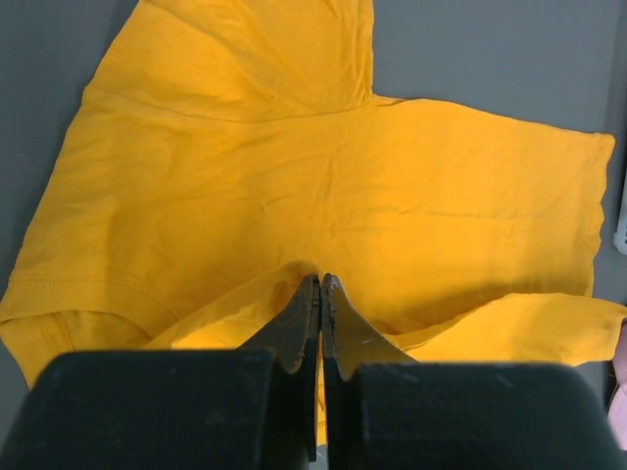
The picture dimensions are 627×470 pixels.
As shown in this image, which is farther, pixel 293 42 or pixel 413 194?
pixel 413 194

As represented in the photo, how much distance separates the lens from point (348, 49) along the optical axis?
299 millimetres

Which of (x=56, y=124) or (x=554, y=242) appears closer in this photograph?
(x=56, y=124)

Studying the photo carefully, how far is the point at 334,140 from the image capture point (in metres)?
0.304

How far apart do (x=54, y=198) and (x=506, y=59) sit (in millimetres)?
423

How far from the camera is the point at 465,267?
0.402 meters

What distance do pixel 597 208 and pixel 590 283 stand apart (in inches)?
4.19

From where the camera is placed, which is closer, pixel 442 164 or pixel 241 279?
pixel 241 279

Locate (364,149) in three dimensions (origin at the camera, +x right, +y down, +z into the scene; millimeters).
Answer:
(39, -72, 319)

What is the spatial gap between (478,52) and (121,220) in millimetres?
358

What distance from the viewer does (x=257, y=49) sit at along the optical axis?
26.3 centimetres

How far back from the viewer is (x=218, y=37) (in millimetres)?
249

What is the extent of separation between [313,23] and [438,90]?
5.48 inches

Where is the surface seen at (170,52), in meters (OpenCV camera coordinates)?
(-0.091, -0.113, 0.235)

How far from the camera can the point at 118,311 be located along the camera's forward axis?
239 mm

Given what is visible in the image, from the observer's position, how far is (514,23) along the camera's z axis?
1.299 ft

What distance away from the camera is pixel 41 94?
0.690ft

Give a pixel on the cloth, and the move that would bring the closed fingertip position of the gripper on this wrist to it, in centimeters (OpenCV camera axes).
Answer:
(295, 166), offset (-1.8, -7.1, 14.1)
